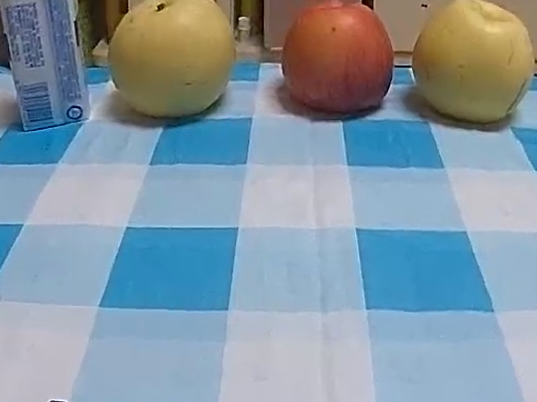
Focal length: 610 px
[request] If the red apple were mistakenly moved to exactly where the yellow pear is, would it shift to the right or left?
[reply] left
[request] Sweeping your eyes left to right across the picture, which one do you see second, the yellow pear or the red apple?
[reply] the red apple
